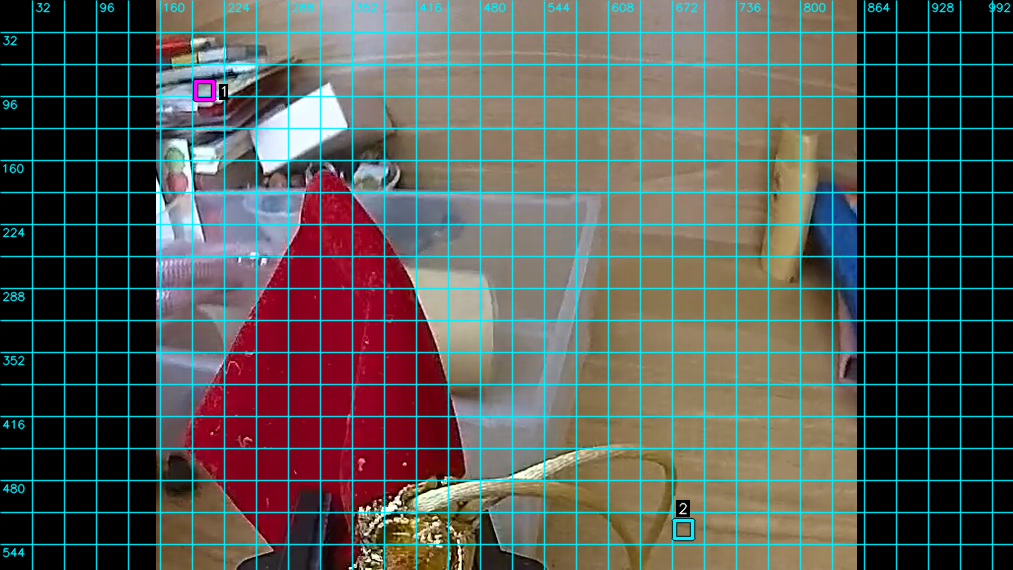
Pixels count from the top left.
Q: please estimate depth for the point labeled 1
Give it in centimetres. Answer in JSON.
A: {"estimate_cm": 34.3}
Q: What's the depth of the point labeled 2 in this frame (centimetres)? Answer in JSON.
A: {"estimate_cm": 22.3}
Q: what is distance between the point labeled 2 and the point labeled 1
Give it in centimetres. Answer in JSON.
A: {"estimate_cm": 36.5}
